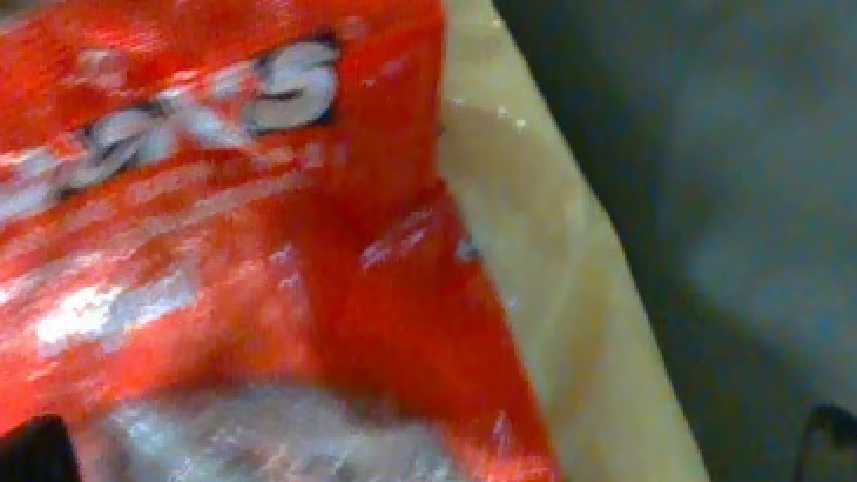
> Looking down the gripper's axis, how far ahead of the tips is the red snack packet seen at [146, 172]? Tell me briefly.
About 6.0 cm.
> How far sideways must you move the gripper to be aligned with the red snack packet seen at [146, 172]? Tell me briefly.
Estimate: 5.6 cm to the left.
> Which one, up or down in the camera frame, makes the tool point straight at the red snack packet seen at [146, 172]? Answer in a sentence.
Nudge it up.
